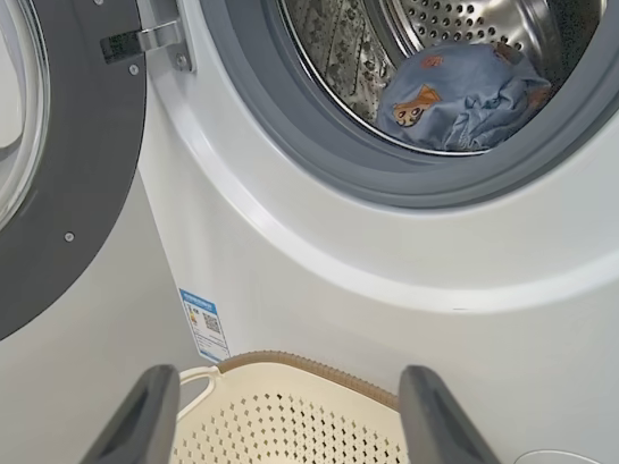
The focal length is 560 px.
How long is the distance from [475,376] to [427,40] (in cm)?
42.0

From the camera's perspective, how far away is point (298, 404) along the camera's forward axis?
21.04 inches

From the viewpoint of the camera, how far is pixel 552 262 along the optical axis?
364 millimetres

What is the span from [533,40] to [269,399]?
47.6 centimetres

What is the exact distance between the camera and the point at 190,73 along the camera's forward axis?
48.8 cm

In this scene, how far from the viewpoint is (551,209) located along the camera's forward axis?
0.354 m

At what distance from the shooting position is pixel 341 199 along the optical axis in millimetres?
455

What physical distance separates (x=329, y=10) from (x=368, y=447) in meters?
0.463

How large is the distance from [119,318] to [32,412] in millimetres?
203

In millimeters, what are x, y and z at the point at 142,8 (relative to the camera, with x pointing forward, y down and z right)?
(449, -176, -132)

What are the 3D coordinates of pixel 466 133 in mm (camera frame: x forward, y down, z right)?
(460, -77, 122)

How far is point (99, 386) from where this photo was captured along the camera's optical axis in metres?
0.709

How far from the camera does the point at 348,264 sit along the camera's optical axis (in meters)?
0.481

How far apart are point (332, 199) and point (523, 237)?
0.498ft

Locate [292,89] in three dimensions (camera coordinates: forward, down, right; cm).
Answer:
(47.5, -11.8, -1.5)

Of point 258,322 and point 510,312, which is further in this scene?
point 258,322

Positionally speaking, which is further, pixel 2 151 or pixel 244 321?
pixel 244 321

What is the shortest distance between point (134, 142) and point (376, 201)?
0.209 metres

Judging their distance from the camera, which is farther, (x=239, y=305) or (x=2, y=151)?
(x=239, y=305)

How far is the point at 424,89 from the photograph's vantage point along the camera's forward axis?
513mm

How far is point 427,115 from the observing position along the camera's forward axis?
48.3 centimetres
